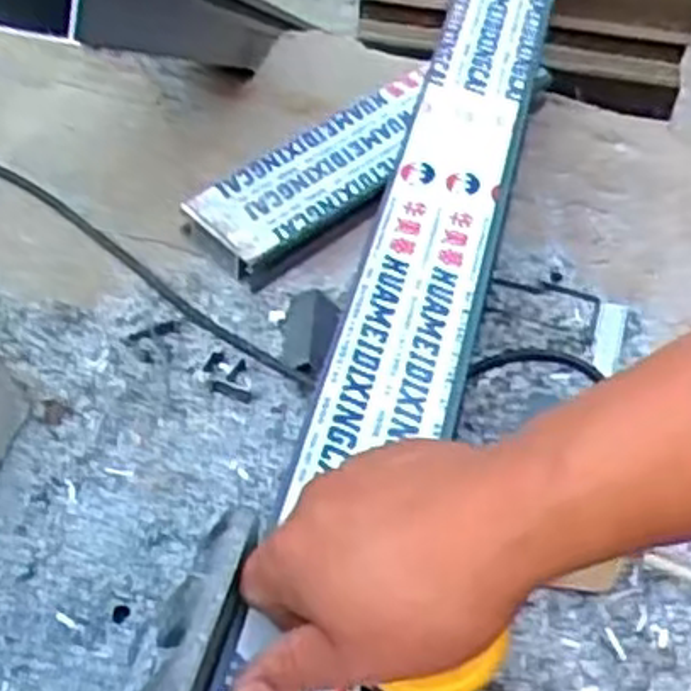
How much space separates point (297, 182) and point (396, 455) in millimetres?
386

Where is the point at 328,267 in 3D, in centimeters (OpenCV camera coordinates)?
(-1.2, -5.6, 78.7)

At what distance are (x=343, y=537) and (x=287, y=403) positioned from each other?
0.934 ft

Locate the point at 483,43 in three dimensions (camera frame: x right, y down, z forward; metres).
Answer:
(0.103, -0.226, 0.818)

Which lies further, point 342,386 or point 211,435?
point 211,435

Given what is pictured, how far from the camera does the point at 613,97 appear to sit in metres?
1.02

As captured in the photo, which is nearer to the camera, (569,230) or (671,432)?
(671,432)

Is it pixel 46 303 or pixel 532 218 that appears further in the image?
pixel 532 218

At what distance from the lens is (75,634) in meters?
0.58

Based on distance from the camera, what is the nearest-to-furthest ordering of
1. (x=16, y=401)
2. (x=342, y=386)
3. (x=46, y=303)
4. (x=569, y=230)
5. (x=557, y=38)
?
(x=342, y=386) → (x=16, y=401) → (x=46, y=303) → (x=569, y=230) → (x=557, y=38)

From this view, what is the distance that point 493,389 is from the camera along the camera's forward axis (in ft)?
2.35

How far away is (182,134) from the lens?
88.8 cm

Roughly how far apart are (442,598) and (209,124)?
589 millimetres

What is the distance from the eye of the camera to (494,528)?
0.38m

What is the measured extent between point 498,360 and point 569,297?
0.284ft

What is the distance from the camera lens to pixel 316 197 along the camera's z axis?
2.573 ft

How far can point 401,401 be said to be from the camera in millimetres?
580

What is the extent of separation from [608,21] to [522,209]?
0.843ft

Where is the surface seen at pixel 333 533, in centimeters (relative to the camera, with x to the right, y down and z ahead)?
(-0.5, 7.3, 42.4)

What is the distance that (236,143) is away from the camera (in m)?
0.88

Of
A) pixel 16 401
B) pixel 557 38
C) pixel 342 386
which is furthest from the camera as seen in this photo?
pixel 557 38

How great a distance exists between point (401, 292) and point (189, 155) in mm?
303

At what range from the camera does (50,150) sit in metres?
0.85
